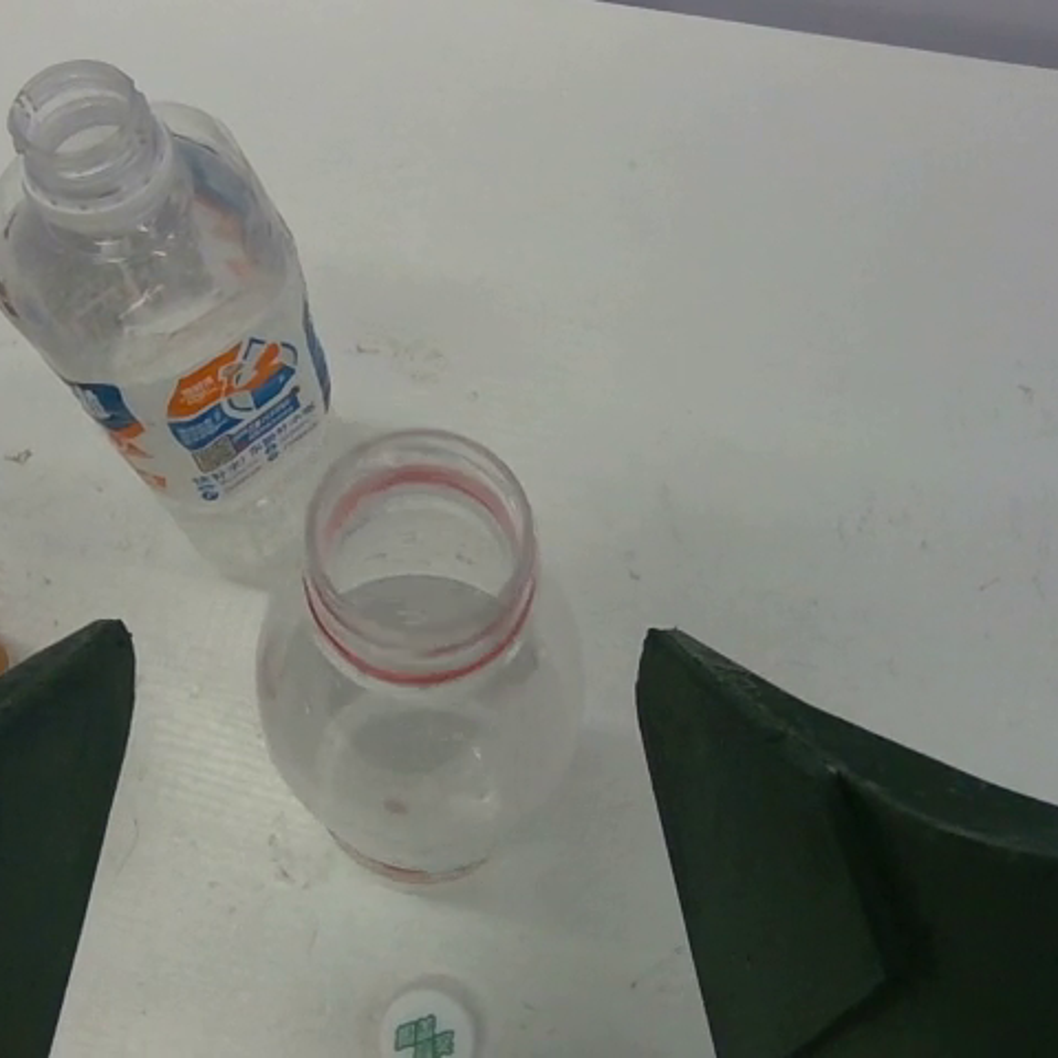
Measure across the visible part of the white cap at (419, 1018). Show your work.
Physical size ~ 2.8 cm
Edge pixels: (384, 1018), (474, 1018)
Size in the image = 474 - 384 = 90 px
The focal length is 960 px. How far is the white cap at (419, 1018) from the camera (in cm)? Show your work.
Distance from the camera = focal length * physical size / size in the image = 960 * 2.8 / 90 = 29.9 cm
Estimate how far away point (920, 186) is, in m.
0.40
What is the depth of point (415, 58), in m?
0.43
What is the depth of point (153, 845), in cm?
31.9
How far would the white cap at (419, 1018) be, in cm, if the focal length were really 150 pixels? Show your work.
Distance from the camera = focal length * physical size / size in the image = 150 * 2.8 / 90 = 4.7 cm
